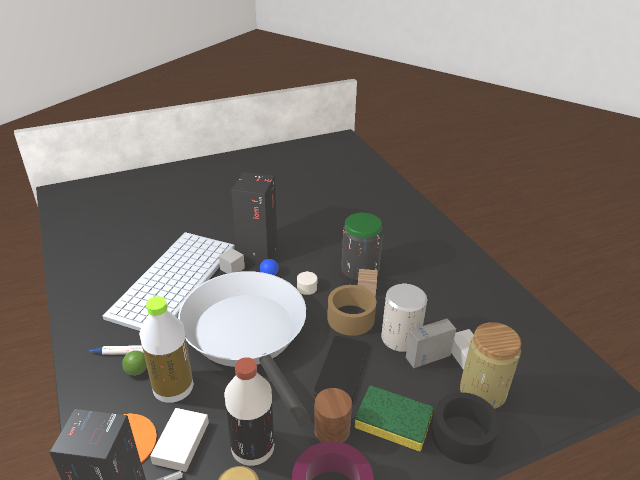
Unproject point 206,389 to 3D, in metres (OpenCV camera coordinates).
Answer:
(-0.196, 0.258, 1.003)

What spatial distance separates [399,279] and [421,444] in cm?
41.9

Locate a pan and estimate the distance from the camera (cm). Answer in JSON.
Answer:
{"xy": [247, 324], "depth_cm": 112.6}

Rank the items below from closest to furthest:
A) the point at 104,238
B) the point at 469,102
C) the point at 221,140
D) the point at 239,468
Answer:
the point at 239,468 → the point at 104,238 → the point at 221,140 → the point at 469,102

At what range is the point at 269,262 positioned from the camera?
1.226 meters

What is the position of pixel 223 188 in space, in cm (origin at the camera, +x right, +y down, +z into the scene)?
(-25.6, -13.7, 153.8)

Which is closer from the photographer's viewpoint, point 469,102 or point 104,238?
point 104,238

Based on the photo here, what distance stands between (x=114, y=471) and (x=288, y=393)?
290 millimetres

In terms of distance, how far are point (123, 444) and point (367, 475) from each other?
0.338 meters

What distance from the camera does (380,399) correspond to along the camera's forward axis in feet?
3.141

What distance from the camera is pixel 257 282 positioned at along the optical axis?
1191 millimetres

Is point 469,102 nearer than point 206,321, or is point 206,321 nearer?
point 206,321

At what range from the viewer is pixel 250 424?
0.828 m

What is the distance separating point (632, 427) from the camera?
1.694 meters

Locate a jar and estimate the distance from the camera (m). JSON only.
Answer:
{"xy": [361, 244], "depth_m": 1.179}

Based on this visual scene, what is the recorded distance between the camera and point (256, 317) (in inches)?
44.97

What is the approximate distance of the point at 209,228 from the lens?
139.0 centimetres

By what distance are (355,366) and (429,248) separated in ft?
1.349

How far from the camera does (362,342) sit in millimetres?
1087
